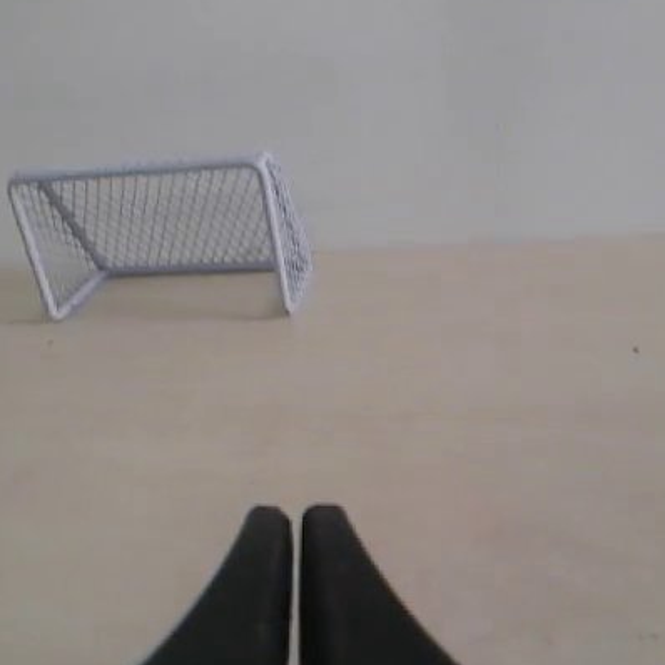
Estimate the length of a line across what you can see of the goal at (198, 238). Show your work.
True span ≈ 21.8 cm
Edges: (26, 252), (303, 231)
Span in the image = √((303 − 26)² + (252 − 231)²) = 278 px
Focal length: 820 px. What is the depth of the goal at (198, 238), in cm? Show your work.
Distance = focal length × true span / span in the image = 820 × 21.8 / 278 = 64.3 cm
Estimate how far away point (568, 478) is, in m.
0.415
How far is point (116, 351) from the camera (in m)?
0.611
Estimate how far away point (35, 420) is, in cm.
54.0
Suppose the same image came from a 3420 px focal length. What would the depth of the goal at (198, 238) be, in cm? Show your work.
Distance = focal length × true span / span in the image = 3420 × 21.8 / 278 = 268.2 cm
